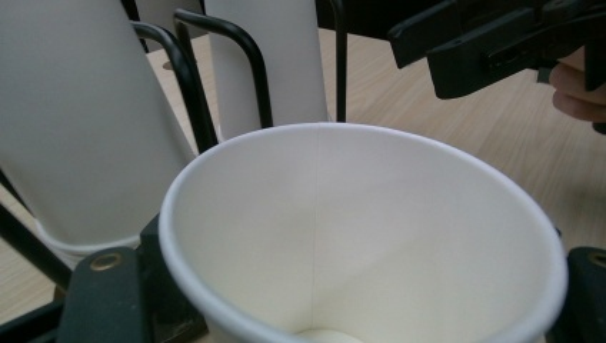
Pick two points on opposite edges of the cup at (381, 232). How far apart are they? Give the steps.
Actual size ~ 7.7 cm
Edge pixels: (159, 232), (553, 232)
Size in the image = 553 - 159 = 394 px
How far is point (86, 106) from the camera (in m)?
0.099
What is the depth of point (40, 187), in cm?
10.7
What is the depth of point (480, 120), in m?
0.308
